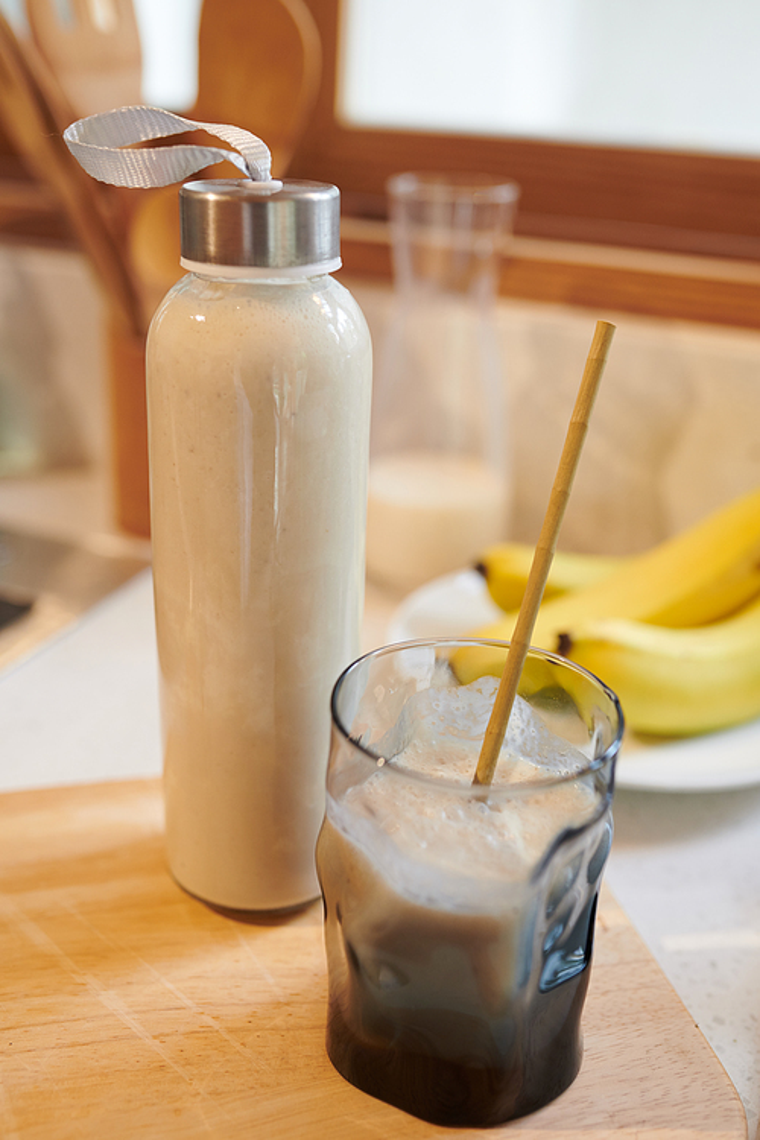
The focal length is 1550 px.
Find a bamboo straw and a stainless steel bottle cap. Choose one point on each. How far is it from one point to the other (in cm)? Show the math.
Bamboo straw: at (546, 554), depth ≈ 42.7 cm
Stainless steel bottle cap: at (260, 225), depth ≈ 43.0 cm
Offset in the image plane ≈ 12.0 cm
Depth offset = 43.0 - 42.7 = 0.3 cm
Straight-line distance = sqrt(offset in the image plane^2 + depth offset^2) = sqrt(12.0^2 + 0.3^2) = 12.0 cm
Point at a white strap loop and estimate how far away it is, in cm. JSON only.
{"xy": [160, 160], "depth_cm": 44.0}
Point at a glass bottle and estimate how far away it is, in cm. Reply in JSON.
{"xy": [257, 532], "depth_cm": 46.2}
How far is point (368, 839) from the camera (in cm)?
43.2
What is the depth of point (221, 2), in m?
0.679
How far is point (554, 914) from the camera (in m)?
0.424
